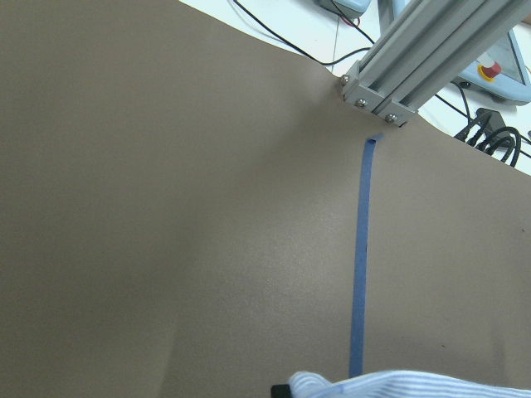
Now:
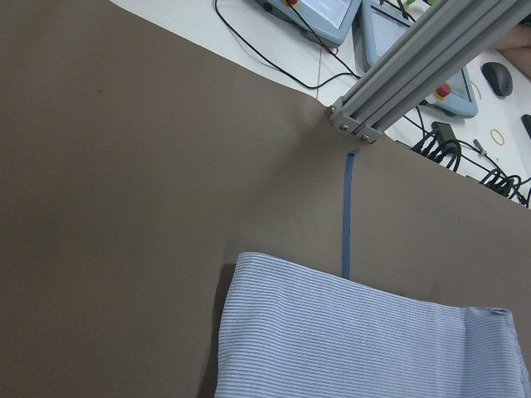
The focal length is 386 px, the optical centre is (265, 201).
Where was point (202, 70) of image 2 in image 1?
[159, 23]
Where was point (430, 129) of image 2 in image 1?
[475, 116]
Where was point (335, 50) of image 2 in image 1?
[356, 21]
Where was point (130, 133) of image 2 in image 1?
[33, 102]
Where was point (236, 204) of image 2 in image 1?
[193, 209]
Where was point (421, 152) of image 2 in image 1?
[465, 141]
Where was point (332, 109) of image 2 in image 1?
[345, 78]
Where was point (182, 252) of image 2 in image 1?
[93, 285]
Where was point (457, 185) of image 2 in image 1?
[518, 185]
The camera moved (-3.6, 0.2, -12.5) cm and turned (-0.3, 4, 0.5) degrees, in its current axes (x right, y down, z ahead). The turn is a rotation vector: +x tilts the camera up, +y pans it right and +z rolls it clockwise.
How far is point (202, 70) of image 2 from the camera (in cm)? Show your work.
In image 1: (159, 23)
Lens distortion: small
With the camera's turn undone = (159, 23) rotated by (0.3, -4, -0.5) degrees = (127, 18)
Shift in x = 127 - 202 = -75 px
Pixels from centre = 127 - 265 = -138 px
Depth = (focal length * move right - pixels from centre * move ahead) / shift = (386 * (-3.6) - (-138) * (-12.5)) / (-75) = (-1389.6 - 1725) / (-75) = -3114.6 / (-75) = 41.5 cm
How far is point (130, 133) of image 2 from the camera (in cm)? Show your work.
In image 1: (33, 102)
Lens distortion: small
With the camera's turn undone = (33, 102) rotated by (0.3, -4, -0.5) degrees = (-7, 97)
Shift in x = -7 - 130 = -137 px
Pixels from centre = -7 - 265 = -272 px
Depth = (focal length * move right - pixels from centre * move ahead) / shift = (386 * (-3.6) - (-272) * (-12.5)) / (-137) = (-1389.6 - 3400) / (-137) = -4789.6 / (-137) = 35.0 cm
